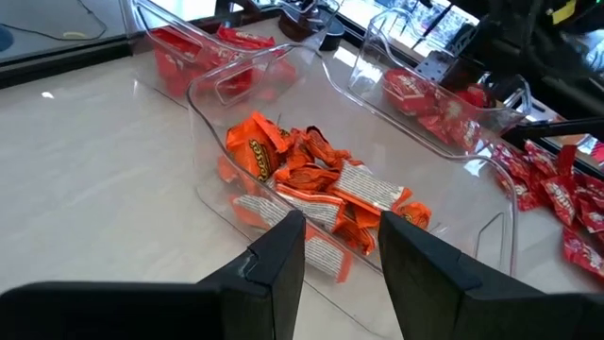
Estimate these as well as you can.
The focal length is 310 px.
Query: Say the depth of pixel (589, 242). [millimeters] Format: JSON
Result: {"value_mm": 427}
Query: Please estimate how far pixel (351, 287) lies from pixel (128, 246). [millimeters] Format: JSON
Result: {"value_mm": 184}
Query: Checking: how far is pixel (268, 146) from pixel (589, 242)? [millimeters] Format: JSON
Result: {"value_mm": 472}
